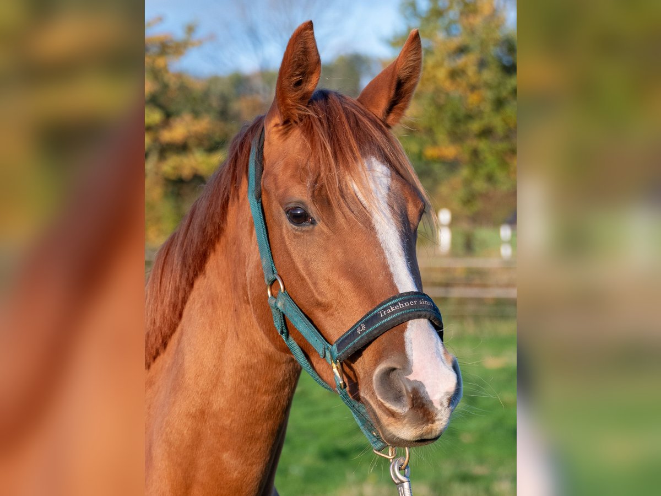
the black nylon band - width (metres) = 0.04
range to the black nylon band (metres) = 1.46
